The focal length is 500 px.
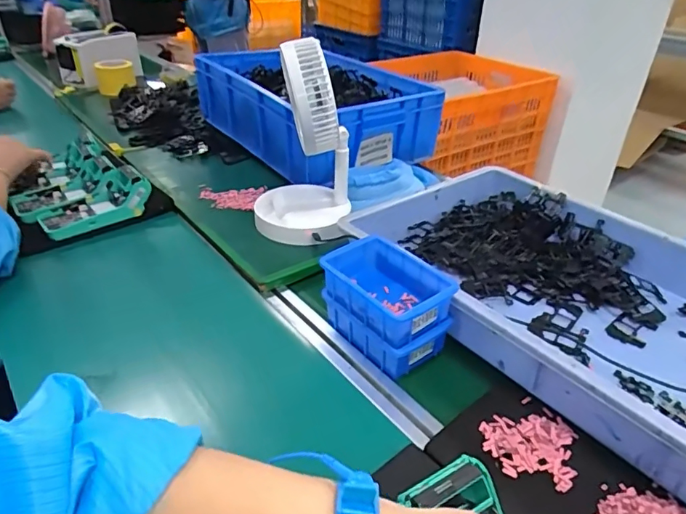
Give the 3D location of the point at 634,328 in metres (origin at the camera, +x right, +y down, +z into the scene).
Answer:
(0.366, 0.090, 0.626)

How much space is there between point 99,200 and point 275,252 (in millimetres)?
321

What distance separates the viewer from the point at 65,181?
0.889 m

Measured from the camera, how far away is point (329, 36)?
2131 millimetres

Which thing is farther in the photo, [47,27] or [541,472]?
[47,27]

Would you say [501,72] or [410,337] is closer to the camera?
[410,337]

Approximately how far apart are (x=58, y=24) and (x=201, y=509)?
6.213ft

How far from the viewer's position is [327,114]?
661 mm

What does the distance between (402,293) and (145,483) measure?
383mm

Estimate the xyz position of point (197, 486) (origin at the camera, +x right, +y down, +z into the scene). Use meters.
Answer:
(-0.085, 0.133, 0.289)

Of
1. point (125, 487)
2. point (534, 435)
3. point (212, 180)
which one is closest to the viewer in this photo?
point (125, 487)

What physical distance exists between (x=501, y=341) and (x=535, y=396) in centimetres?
6.7

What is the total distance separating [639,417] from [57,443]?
0.439m

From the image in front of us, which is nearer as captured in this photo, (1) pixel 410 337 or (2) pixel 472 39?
(1) pixel 410 337

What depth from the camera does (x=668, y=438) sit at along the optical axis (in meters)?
0.413

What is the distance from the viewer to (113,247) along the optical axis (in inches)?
31.43

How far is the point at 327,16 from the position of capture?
2.059 m

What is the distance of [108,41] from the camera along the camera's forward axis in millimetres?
1473

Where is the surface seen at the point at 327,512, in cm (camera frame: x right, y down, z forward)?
(-0.9, 15.2, 29.4)

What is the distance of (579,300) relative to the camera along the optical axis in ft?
2.182

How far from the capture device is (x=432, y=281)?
57.7 cm

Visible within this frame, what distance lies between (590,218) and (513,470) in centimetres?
44.9

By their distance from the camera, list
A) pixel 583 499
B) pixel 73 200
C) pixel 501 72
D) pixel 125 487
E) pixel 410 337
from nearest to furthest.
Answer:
pixel 125 487, pixel 583 499, pixel 410 337, pixel 73 200, pixel 501 72
